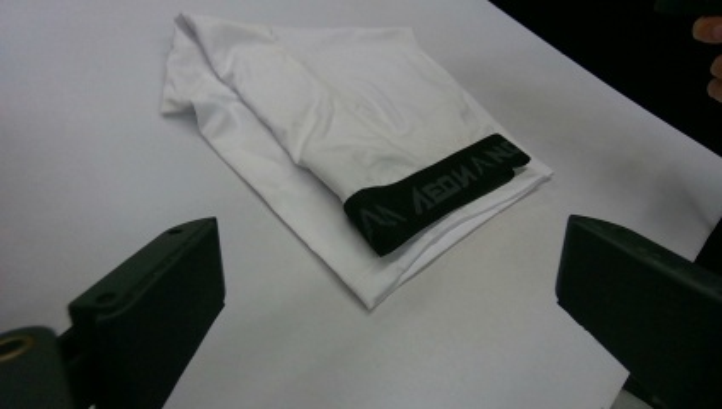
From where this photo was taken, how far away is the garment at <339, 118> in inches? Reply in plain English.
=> The depth is 11.5 inches.
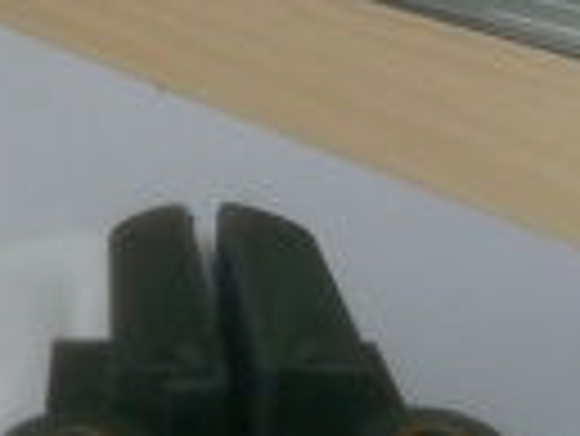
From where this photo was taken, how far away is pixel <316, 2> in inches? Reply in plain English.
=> The depth is 19.1 inches.
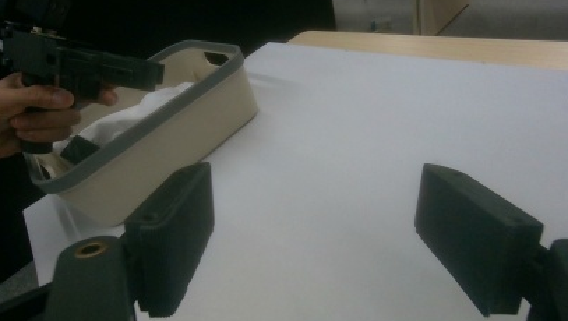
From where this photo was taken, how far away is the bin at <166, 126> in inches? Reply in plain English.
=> The depth is 13.2 inches.
